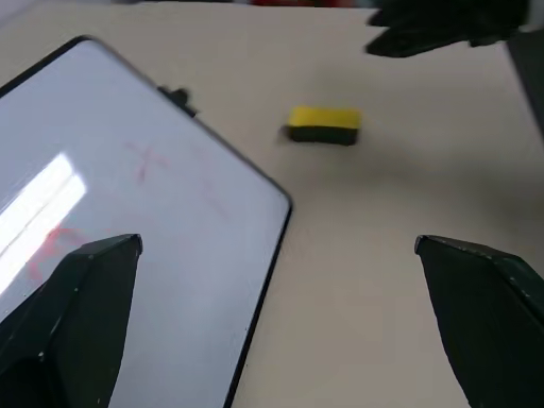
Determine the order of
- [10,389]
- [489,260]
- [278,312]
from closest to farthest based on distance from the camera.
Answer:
[10,389] → [489,260] → [278,312]

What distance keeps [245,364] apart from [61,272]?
0.209 meters

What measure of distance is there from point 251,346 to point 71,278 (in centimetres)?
21.5

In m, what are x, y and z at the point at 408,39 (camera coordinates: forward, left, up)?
(0.327, -0.103, 0.124)

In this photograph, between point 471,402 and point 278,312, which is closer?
point 471,402

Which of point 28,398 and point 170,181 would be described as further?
point 170,181

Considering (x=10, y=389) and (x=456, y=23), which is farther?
(x=456, y=23)

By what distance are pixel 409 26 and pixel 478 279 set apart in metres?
0.288

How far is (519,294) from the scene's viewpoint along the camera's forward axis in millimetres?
70

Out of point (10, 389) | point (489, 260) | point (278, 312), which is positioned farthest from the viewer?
point (278, 312)

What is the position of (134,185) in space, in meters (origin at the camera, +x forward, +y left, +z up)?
(0.266, 0.089, 0.012)

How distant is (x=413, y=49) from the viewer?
0.331 m

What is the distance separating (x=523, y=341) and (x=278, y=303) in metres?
0.226

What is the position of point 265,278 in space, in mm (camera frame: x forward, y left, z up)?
(302, 6, -54)

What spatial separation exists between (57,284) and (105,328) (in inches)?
0.55

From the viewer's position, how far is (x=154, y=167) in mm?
283

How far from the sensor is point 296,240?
0.328 metres

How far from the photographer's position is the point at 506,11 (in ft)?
0.948

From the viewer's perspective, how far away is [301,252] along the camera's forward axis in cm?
32.0

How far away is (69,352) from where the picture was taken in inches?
2.41

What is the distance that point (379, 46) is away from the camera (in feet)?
1.111

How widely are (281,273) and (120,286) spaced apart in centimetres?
22.4

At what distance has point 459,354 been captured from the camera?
8.5cm
